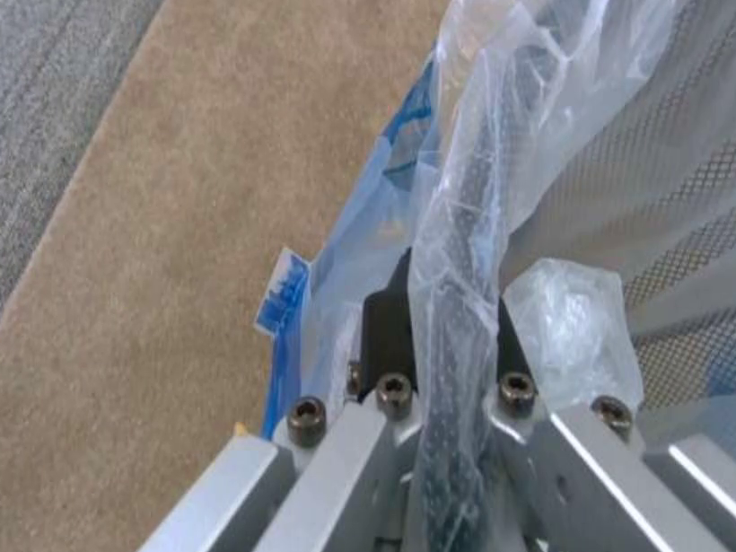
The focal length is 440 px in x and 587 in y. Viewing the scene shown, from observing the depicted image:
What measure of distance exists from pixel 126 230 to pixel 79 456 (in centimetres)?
18.3

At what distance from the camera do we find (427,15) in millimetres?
657

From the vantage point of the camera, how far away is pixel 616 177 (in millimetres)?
199

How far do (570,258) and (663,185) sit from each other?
4.8cm

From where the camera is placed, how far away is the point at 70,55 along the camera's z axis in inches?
22.43

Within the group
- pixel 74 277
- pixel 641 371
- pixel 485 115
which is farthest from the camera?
pixel 74 277

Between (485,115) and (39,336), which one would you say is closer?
(485,115)

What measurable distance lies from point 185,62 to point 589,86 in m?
0.572

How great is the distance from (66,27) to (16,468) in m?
0.415

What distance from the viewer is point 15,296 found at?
1.513 feet

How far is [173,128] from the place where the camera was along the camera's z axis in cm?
54.6

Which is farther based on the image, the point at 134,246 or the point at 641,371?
the point at 134,246

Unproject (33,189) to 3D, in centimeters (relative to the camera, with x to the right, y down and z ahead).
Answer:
(-37.3, -7.2, 50.6)

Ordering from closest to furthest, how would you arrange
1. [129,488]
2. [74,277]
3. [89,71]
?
[129,488] → [74,277] → [89,71]

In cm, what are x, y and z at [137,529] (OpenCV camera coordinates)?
(-20.9, 17.4, 40.3)

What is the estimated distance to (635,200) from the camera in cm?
20.3

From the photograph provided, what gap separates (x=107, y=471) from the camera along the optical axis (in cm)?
41.6

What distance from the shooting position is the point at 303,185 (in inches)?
21.21

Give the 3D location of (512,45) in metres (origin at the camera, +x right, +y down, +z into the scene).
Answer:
(0.038, -0.045, 0.113)

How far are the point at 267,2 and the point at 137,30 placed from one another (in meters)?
0.173

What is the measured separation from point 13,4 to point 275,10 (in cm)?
32.8

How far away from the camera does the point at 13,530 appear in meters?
0.394

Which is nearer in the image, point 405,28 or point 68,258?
point 68,258
